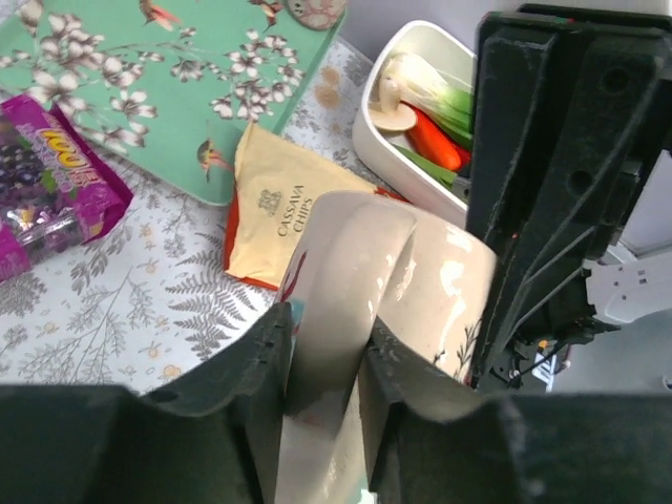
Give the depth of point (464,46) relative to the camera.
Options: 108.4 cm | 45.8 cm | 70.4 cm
70.4 cm
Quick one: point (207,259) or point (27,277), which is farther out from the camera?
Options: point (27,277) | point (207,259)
point (207,259)
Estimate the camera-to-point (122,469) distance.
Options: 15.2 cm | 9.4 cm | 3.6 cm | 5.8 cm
3.6 cm
